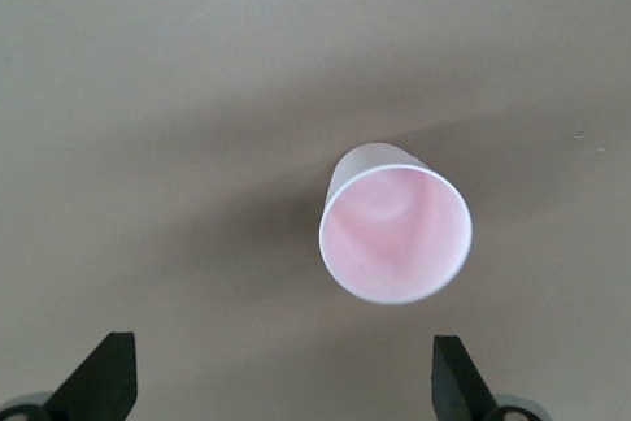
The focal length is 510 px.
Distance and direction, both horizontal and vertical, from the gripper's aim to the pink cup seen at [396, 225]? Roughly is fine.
For the TCP to aim directly at the pink cup seen at [396, 225], the required in-plane correction is 6 centimetres to the right and 1 centimetre up.
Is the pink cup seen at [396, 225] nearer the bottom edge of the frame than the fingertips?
No.
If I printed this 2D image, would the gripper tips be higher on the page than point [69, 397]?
Yes.
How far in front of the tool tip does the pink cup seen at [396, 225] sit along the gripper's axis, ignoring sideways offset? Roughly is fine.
The remaining forward travel before the fingers are even with the pink cup seen at [396, 225] is 15 centimetres.
